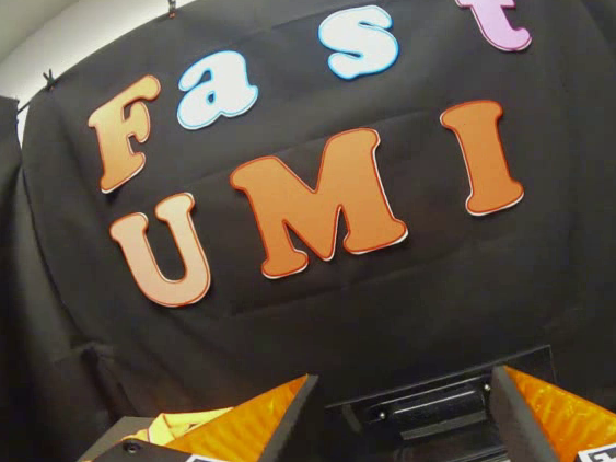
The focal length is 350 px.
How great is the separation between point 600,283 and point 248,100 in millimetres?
1124

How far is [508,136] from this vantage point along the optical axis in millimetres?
756

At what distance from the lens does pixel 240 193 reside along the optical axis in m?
0.869

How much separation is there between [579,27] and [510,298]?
1.003 m

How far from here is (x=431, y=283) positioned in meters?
0.795

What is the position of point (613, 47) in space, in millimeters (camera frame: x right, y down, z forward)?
(911, -700, 644)

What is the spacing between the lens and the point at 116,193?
36.74 inches

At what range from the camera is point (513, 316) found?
0.768 metres

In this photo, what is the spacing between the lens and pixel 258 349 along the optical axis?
2.846ft

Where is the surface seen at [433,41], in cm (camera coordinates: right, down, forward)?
(29.9, -58.8, 76.9)

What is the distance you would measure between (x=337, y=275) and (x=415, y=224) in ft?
0.751

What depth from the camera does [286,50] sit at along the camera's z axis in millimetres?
833

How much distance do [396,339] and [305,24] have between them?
3.252 ft

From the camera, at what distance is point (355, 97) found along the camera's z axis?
2.627 feet

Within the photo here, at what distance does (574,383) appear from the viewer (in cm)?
74.0

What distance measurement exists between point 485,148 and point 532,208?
0.216 m

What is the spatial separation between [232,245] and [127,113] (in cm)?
59.7

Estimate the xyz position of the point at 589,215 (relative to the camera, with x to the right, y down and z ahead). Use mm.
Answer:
(743, -48, 725)
